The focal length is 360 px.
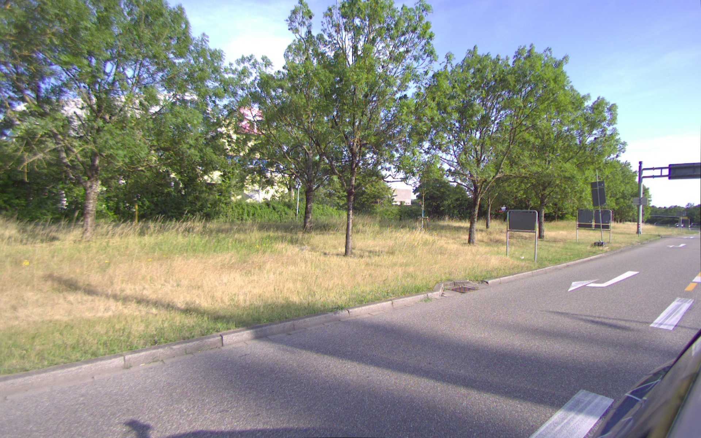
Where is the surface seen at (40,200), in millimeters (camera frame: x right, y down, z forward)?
(-18934, -885, 22498)

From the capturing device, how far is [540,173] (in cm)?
1964

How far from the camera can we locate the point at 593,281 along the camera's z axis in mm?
8580

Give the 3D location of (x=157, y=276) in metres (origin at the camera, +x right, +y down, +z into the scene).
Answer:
(-4.06, 1.29, 7.84)

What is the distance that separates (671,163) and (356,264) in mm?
42404

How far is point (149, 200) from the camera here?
26181 millimetres

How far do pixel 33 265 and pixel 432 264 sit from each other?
9.72m

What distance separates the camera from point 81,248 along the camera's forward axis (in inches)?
396

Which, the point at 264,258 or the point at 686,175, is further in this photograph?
the point at 686,175

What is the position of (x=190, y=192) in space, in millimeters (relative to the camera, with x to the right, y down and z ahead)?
(-11984, -1642, 27923)

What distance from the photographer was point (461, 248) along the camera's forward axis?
1540 cm

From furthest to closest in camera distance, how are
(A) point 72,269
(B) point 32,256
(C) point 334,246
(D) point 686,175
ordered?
1. (D) point 686,175
2. (C) point 334,246
3. (B) point 32,256
4. (A) point 72,269

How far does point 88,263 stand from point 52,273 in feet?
3.52

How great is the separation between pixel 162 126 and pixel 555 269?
14.5 metres

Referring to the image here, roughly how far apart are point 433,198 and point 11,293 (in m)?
42.9

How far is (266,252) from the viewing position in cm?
1143

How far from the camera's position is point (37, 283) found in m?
6.94

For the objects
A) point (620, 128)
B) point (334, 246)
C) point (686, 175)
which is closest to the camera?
point (334, 246)

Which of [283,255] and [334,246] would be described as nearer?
[283,255]

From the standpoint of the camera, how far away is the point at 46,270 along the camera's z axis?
7.86 metres

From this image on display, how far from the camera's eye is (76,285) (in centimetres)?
698

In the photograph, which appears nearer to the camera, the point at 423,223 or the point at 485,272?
the point at 485,272

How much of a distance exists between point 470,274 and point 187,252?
812cm
